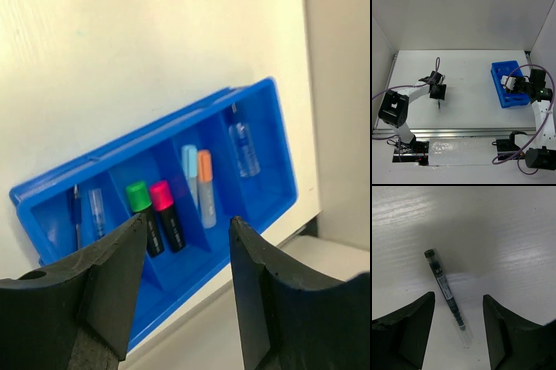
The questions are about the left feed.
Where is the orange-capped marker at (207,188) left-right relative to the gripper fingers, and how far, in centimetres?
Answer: 1.6 right
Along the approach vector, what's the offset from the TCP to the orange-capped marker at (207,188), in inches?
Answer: 7.8
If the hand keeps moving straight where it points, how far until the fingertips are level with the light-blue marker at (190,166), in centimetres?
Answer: 20.5
